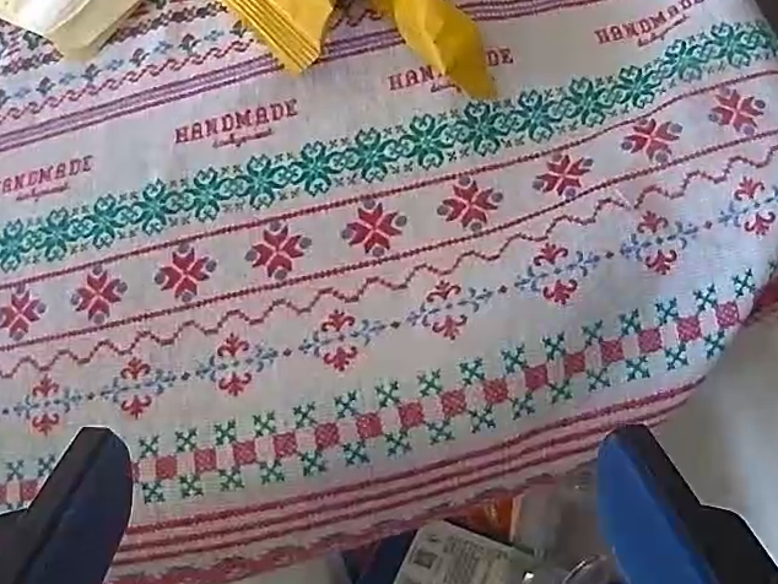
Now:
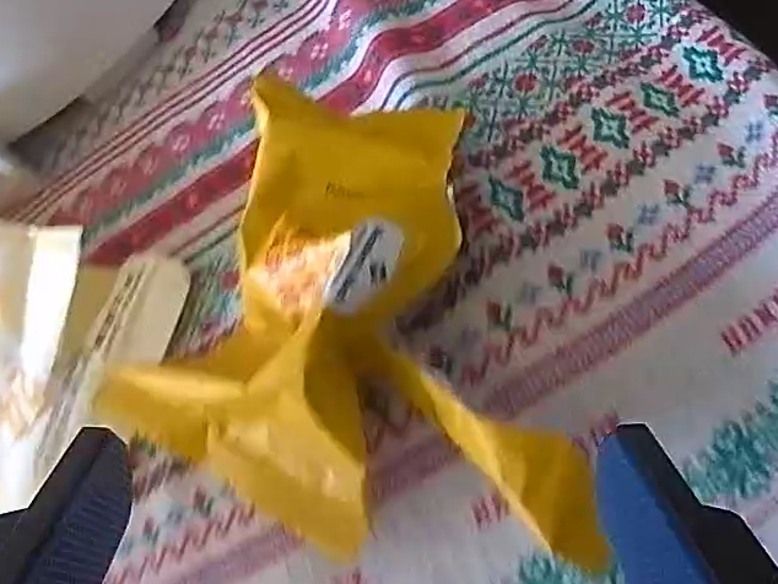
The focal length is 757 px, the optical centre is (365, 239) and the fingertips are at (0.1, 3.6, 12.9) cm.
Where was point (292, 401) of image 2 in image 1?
out of view
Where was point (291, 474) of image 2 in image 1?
[276, 7]
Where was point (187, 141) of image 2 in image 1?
out of view
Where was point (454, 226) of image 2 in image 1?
out of view
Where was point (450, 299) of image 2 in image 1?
out of view
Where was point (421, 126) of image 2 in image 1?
out of view
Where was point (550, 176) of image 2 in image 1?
out of view
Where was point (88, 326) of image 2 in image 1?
out of view
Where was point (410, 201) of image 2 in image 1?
out of view
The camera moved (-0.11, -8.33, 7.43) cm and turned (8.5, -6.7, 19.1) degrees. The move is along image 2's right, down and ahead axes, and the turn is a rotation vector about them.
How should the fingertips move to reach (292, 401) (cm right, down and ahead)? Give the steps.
In image 1: out of view, so can't triangulate
Depth by eye: about 15.1 cm
Right of the camera = (x - centre x) * depth / focal length = (292 - 365) * 15.1 / 757 = -1.5 cm
Down from the camera = (y - centre y) * depth / focal length = (401 - 239) * 15.1 / 757 = 3.2 cm
From the fingertips = (right, down, depth) - fingertips = (-1.5, 3.2, 15.1) - (0.1, 3.6, 12.9) = (-1.6, -0.4, 2.2) cm
Between the fingers? no
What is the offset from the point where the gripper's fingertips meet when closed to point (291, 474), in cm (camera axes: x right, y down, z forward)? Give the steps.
In image 1: (276, 7)
Lens distortion: small
Without the rotation = (276, 7) rotated by (-8.5, 6.7, -19.1) degrees = (315, 151)
Shift in y = 151 - 474 = -323 px
Pixels from centre = 151 - 239 = -88 px
Depth = (focal length * move down - pixels from centre * move ahead) / shift = (757 * (-8.33) - (-88) * 7.43) / (-323) = (-6305.81 - (-653.84)) / (-323) = -5651.97 / (-323) = 17.5 cm
Right of the camera: about -1.8 cm
Down from the camera: about 5.6 cm
From the fingertips = (right, down, depth) - fingertips = (-1.8, 5.6, 17.5) - (0.1, 3.6, 12.9) = (-1.9, 2.0, 4.6) cm
Between the fingers? no
